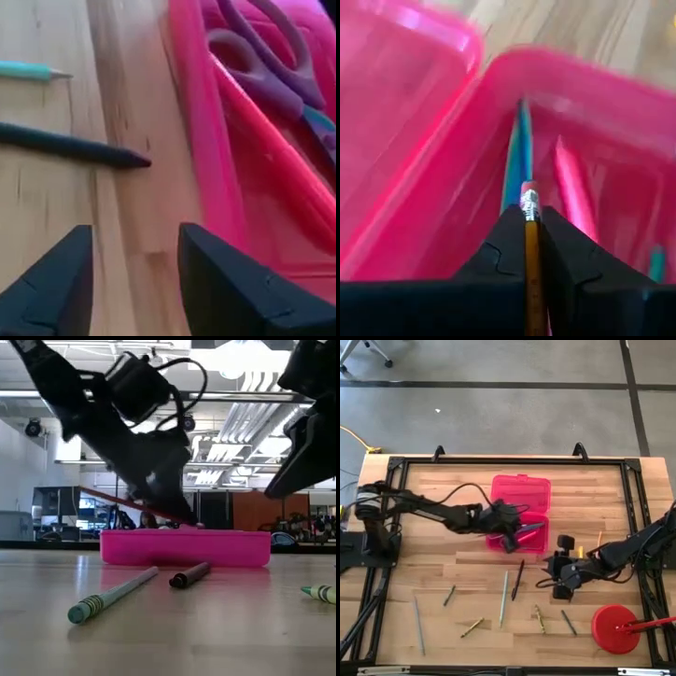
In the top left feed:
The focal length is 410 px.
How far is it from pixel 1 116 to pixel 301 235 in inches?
6.33

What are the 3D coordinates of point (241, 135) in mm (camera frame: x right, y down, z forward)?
(39, -18, 234)

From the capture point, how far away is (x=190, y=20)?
8.65 inches

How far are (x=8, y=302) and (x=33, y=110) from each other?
0.154 m

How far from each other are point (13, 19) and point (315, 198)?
0.620 feet

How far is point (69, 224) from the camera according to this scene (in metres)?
0.181

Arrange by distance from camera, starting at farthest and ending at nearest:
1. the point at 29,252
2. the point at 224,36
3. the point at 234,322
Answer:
1. the point at 224,36
2. the point at 29,252
3. the point at 234,322

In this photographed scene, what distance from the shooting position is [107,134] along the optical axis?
20.9 centimetres

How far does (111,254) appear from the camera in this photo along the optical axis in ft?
0.596

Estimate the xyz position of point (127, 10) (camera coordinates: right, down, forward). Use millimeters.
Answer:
(-26, -98, 254)

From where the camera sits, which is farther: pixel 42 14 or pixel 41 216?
pixel 42 14

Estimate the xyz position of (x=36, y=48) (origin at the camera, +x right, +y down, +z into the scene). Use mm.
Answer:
(-73, -66, 218)

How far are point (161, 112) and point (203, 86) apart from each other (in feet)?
0.107

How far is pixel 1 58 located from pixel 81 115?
2.12 inches

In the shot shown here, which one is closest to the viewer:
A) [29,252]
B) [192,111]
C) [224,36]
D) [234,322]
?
[234,322]

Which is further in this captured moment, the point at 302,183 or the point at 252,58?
the point at 252,58

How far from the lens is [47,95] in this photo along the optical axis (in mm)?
207

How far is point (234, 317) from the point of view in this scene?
7.2 centimetres

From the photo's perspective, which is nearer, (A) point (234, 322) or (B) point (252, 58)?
(A) point (234, 322)

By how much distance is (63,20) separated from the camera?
234mm

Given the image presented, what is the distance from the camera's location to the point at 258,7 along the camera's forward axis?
0.920 feet

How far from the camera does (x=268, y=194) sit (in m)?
0.224

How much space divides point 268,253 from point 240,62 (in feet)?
0.379
